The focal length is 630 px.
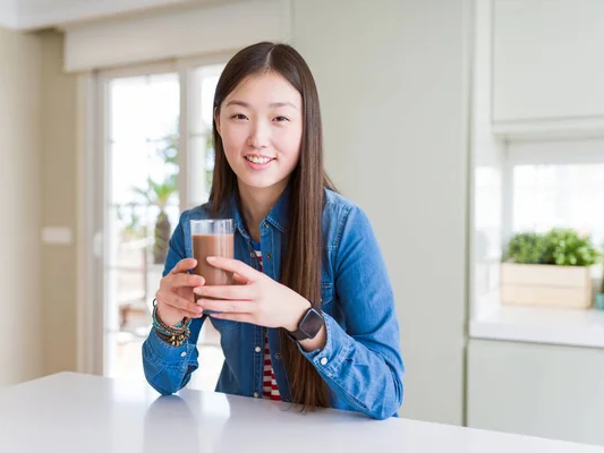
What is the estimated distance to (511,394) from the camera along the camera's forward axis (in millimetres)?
2155

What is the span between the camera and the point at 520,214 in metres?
2.83

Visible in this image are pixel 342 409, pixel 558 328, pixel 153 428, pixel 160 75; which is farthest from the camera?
pixel 160 75

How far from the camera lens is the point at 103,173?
3675 millimetres

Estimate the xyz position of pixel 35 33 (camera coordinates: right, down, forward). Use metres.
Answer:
(-1.56, -1.13, 3.70)

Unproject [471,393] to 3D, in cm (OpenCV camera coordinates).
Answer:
(59, 58, 220)

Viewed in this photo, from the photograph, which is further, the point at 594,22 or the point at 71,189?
the point at 71,189

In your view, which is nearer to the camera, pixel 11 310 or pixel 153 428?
pixel 153 428

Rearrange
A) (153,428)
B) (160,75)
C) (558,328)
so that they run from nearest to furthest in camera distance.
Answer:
(153,428) → (558,328) → (160,75)

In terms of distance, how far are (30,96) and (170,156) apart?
38.2 inches

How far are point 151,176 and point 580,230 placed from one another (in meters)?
2.22

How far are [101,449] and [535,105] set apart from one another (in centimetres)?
196

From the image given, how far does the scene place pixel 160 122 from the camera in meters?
3.48

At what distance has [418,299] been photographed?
7.46 feet

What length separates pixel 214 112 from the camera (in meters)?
1.31

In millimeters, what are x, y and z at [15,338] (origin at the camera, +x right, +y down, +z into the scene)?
(-1635, 637, 3598)

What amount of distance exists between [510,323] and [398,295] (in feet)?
1.31

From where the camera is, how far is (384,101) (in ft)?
7.66

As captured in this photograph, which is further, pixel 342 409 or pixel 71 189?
pixel 71 189

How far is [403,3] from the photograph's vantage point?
2295 mm

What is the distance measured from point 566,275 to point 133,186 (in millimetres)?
2325

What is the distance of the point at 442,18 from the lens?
2.23 metres

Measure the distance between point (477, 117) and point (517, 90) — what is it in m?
0.25
